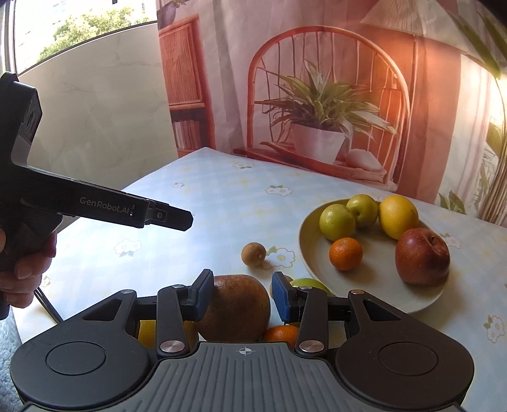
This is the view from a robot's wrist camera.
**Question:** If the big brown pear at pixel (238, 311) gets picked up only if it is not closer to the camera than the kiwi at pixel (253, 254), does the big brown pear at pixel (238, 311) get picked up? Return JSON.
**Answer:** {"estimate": "no"}

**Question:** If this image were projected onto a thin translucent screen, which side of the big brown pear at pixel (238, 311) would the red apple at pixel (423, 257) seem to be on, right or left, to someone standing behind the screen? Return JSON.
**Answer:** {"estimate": "left"}

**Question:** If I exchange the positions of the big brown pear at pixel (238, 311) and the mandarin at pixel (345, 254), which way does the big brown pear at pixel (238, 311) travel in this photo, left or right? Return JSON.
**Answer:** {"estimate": "right"}

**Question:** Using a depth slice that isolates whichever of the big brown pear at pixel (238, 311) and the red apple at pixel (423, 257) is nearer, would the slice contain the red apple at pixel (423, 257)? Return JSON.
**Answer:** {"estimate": "no"}

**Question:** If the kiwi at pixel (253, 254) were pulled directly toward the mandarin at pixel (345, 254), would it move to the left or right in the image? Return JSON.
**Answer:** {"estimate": "right"}

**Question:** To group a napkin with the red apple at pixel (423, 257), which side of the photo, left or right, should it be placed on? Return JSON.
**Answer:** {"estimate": "right"}

